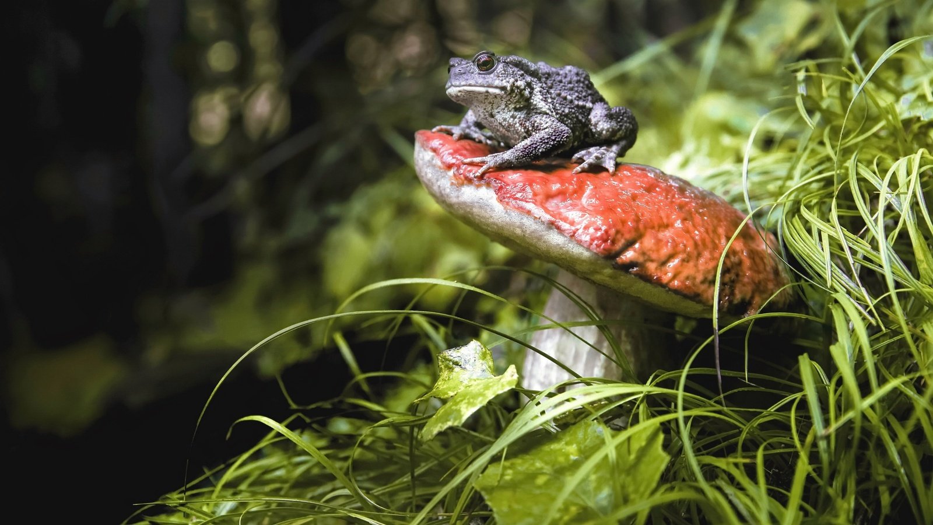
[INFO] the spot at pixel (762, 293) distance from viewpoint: 10.7in.
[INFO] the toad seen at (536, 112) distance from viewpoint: 11.5in.
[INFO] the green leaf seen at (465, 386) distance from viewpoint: 9.7in.
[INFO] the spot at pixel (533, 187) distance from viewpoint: 10.1in.
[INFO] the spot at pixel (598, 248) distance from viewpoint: 9.5in.
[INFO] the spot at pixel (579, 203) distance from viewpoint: 10.0in.
